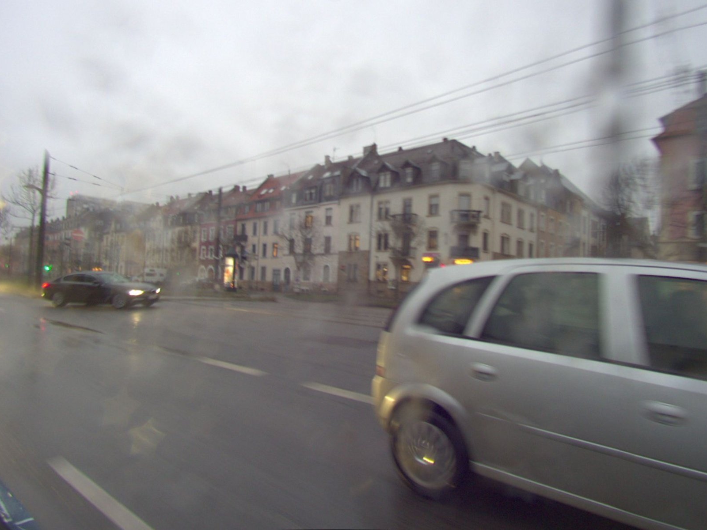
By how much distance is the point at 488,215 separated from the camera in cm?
4569

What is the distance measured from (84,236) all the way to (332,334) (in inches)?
710

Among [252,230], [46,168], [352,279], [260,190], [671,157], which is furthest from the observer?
[260,190]

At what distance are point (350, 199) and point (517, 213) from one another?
63.3 ft

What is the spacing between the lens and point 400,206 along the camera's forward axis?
48.1 metres

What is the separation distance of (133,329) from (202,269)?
68.4 m

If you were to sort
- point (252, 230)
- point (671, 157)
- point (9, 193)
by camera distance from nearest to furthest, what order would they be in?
point (9, 193), point (671, 157), point (252, 230)

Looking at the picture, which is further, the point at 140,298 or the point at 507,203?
the point at 507,203

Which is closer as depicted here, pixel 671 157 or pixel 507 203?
pixel 671 157

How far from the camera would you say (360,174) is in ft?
171

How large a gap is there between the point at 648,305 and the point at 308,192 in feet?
190

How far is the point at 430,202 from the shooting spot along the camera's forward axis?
45700 millimetres

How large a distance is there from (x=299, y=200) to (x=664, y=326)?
195 feet

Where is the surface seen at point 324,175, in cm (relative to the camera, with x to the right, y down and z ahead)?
(-415, -1240, 6229)

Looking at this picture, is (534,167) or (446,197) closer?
(446,197)

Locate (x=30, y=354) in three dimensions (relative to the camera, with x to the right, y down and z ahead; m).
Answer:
(-5.76, 1.55, 7.67)

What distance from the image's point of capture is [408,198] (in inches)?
1864

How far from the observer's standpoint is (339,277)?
53547mm

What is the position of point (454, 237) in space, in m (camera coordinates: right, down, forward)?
(9.98, -2.61, 43.87)

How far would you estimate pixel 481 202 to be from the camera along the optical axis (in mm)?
44548

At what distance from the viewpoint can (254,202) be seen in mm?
66693

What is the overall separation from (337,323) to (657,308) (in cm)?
1241

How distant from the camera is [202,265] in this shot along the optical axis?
3025 inches
